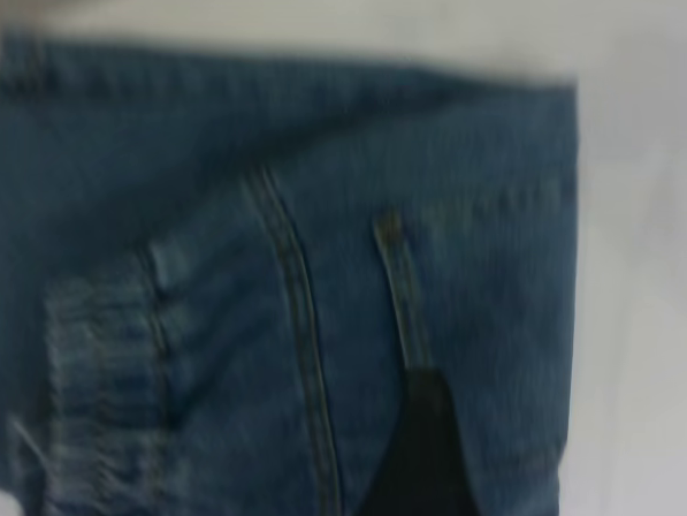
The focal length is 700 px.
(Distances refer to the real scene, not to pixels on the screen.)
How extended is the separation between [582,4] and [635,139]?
0.217ft

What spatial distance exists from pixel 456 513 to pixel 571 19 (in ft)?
0.96

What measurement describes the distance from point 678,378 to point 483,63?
17.3 centimetres

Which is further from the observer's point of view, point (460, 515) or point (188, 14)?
point (188, 14)

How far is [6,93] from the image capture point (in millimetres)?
319

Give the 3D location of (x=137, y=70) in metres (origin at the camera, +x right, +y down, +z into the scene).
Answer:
(-0.093, -0.084, 0.321)

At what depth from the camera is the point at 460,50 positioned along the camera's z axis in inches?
12.69

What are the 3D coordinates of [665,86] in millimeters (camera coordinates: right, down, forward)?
(148, -78, 326)

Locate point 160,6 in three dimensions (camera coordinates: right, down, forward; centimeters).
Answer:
(-8.2, -11.3, 32.1)

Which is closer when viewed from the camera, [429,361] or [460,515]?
[460,515]

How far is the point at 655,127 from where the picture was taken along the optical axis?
12.85 inches

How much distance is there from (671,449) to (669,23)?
0.20 m

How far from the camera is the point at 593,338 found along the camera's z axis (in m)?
0.33

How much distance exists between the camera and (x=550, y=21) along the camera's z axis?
0.32 metres

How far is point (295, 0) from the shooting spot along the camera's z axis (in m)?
0.32

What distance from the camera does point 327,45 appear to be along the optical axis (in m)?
0.32

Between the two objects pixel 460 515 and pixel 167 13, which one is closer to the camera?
pixel 460 515

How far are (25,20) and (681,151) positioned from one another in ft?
0.99

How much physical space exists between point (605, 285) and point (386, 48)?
149 mm

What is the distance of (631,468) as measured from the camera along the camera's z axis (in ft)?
1.10

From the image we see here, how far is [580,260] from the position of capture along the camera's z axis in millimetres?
328
